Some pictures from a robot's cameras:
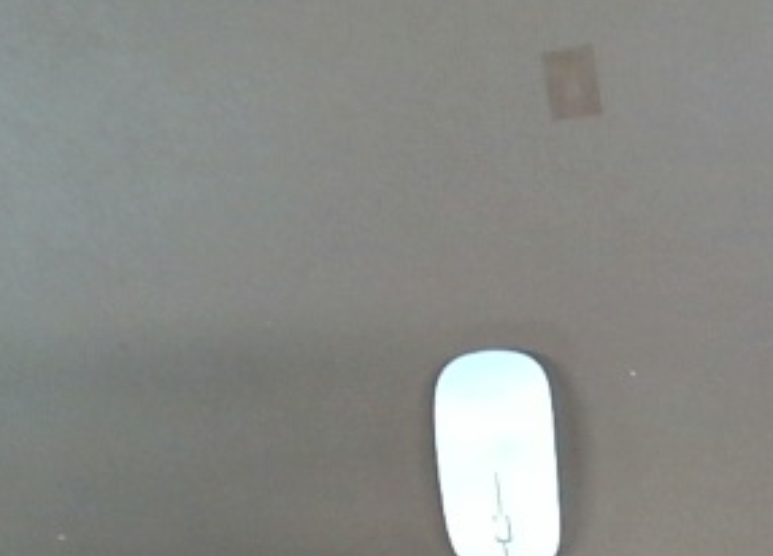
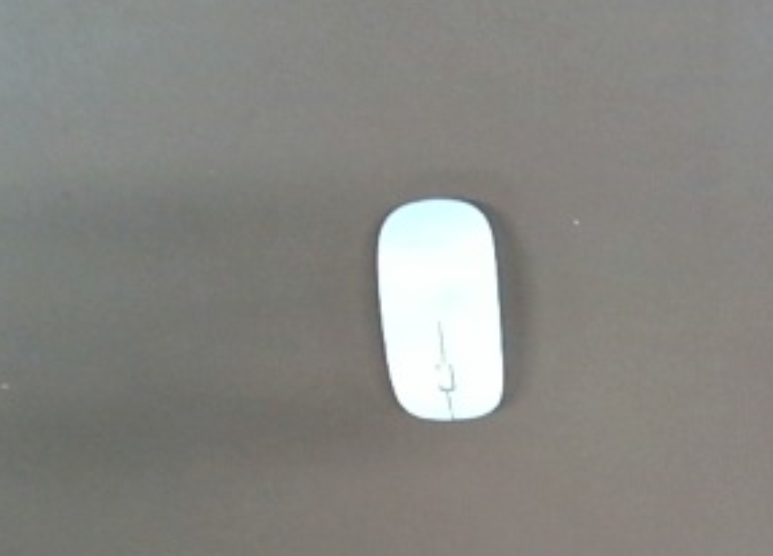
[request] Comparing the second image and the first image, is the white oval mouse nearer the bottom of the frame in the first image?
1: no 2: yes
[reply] 2
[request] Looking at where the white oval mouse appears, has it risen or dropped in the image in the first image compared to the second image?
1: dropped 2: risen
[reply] 1
